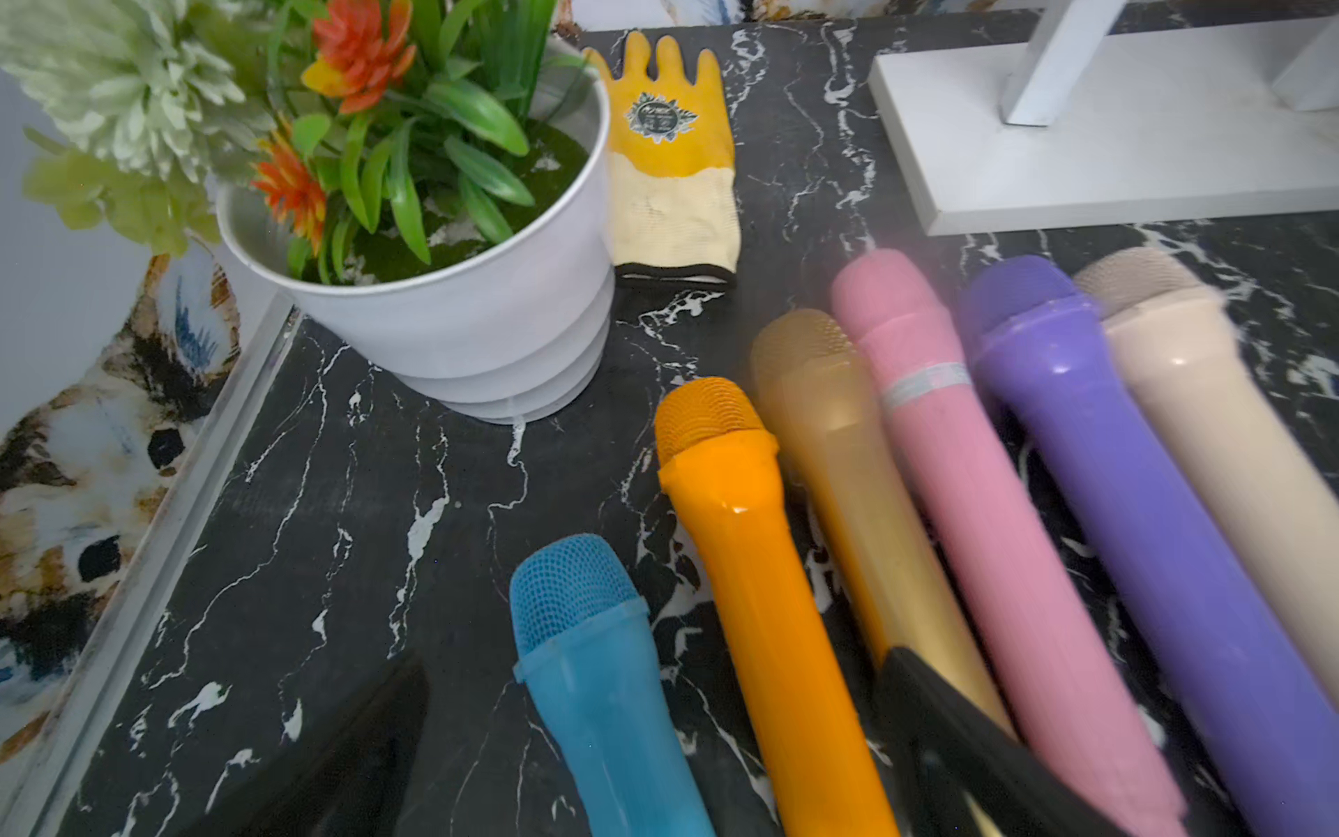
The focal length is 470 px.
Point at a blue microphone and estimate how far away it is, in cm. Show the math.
Pixel: (601, 688)
Edge pixels: (540, 717), (659, 681)
Size in the image = sqrt((659 - 540)^2 + (717 - 681)^2) = 124 px
Actual size ≈ 3.9 cm
Depth = focal length * actual size / size in the image = 470 * 3.9 / 124 = 14.8 cm
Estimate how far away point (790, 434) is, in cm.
19.3
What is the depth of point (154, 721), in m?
0.19
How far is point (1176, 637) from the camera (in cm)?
15.7
